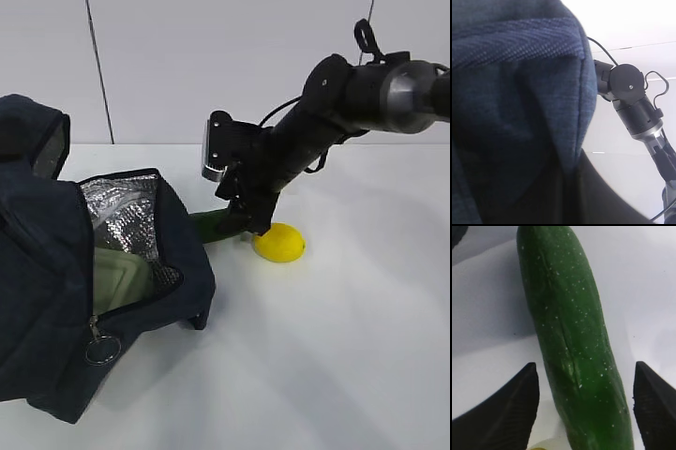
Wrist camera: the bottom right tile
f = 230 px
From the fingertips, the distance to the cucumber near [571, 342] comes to 2.1 cm.
